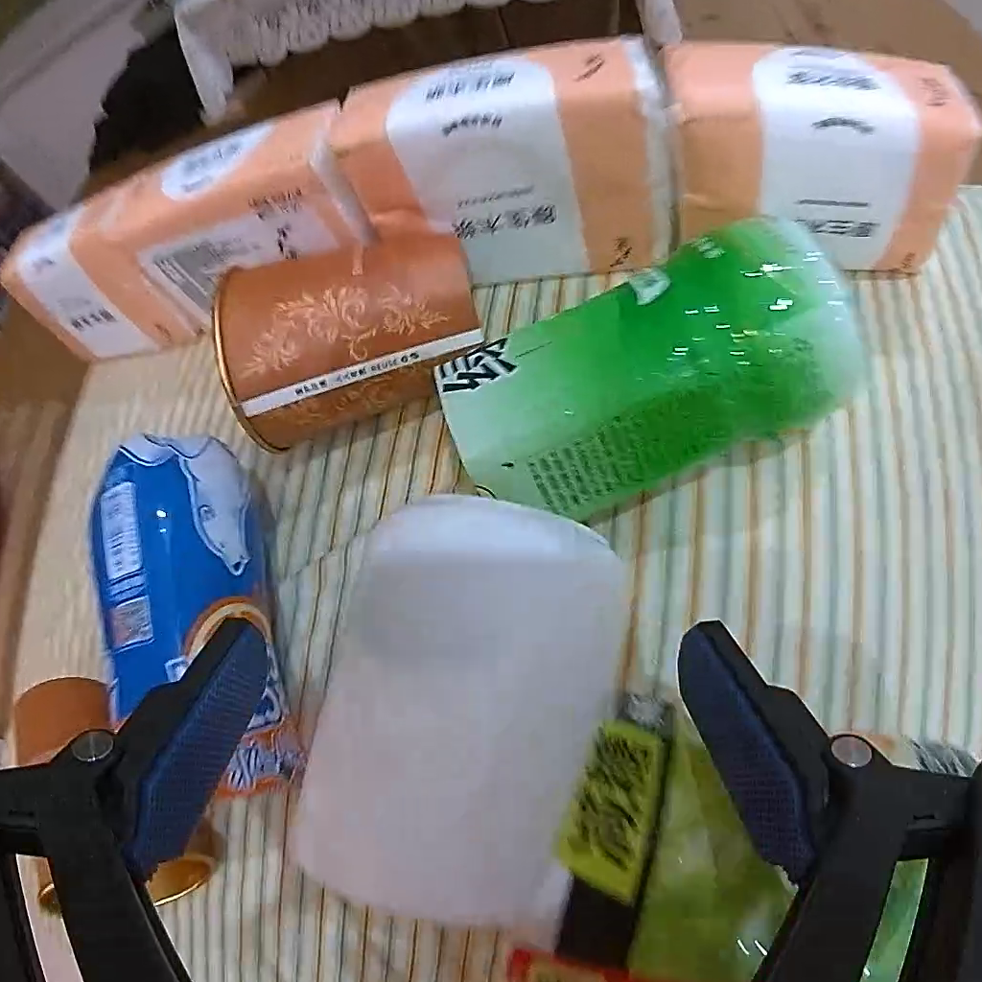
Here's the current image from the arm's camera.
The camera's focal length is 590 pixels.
(1) In a depth map coloured red for near and blue for far, would the white cup at x=468, y=701 be redder than the blue-orange cup at x=180, y=557?
Options: yes | no
Solution: yes
(2) Seen from the camera, does reaching the brown patterned cup at x=343, y=346 from its right put the hand between the green cup at x=650, y=365 and the brown patterned cup at x=343, y=346?
Options: yes | no
Solution: yes
(3) To crop this photo so the blue-orange cup at x=180, y=557 is cut out but the white cup at x=468, y=701 stays in, which side should be trimmed: left or right?
Options: right | left
Solution: left
(4) First claim: the blue-orange cup at x=180, y=557 is nearer the camera than the white cup at x=468, y=701. Second claim: the white cup at x=468, y=701 is nearer the camera than the blue-orange cup at x=180, y=557. Which is true, the first claim or the second claim?
Options: the second claim | the first claim
Solution: the second claim
(5) Trading the positions of the white cup at x=468, y=701 and the green cup at x=650, y=365, which of them, the green cup at x=650, y=365 or the white cup at x=468, y=701, moves to the left?
Options: the green cup | the white cup
Solution: the green cup
(6) If crop_x is updated from the blue-orange cup at x=180, y=557's center x to the brown patterned cup at x=343, y=346's center x, does the crop move toward the left or right?
Options: right | left
Solution: right
